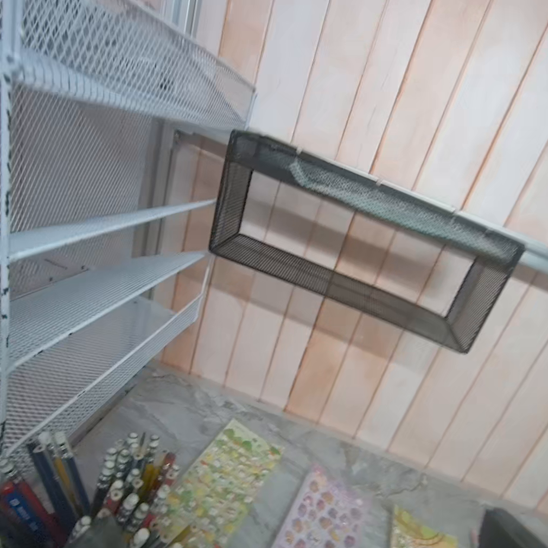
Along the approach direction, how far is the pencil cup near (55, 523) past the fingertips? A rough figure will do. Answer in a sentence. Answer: Moving straight along its axis, the tool tip reaches the level of the pencil cup near (55, 523) after 0.08 meters.
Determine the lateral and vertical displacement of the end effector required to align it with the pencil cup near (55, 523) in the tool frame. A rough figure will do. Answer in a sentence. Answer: To line the gripper up with the pencil cup near (55, 523) in its own frame, it should move 0.15 meters left and 0.11 meters down.
